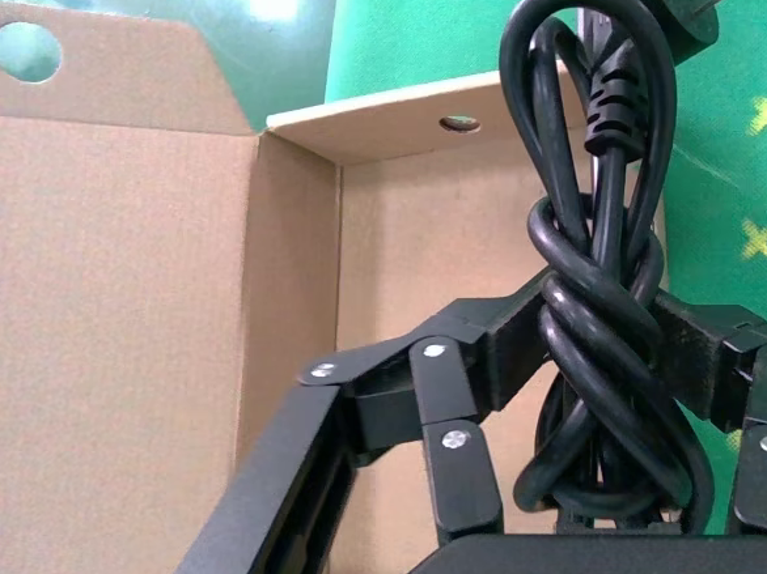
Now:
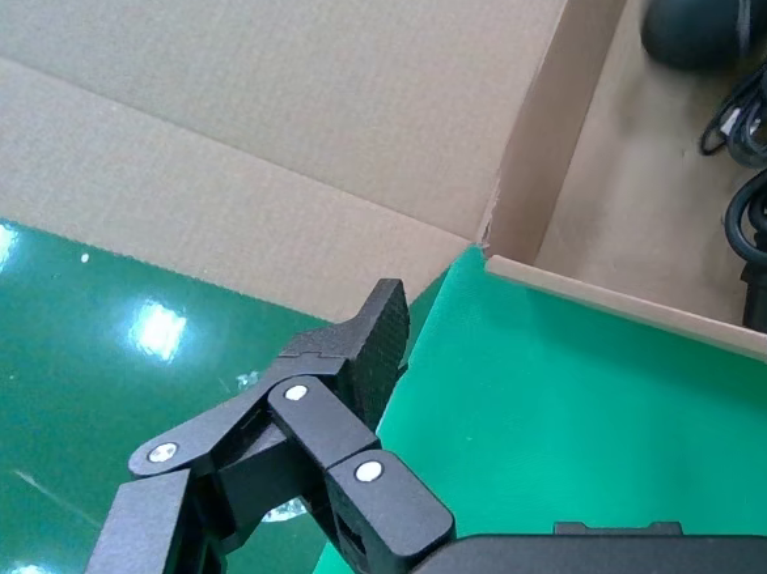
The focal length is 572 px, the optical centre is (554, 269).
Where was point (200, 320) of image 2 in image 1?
out of view
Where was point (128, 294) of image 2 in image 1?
out of view
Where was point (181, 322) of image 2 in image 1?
out of view
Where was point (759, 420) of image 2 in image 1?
out of view
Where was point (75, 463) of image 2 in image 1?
out of view
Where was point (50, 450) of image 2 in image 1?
out of view
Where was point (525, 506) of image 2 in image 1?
out of view
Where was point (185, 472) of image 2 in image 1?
on the gripper
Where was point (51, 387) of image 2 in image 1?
out of view
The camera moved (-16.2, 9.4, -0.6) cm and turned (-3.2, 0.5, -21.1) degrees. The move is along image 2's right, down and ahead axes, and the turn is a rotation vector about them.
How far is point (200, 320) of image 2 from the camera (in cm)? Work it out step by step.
In image 1: out of view, so can't triangulate
Estimated depth ~ 34.1 cm
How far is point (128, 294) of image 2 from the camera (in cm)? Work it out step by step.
In image 1: out of view, so can't triangulate
Estimated depth ~ 36.1 cm
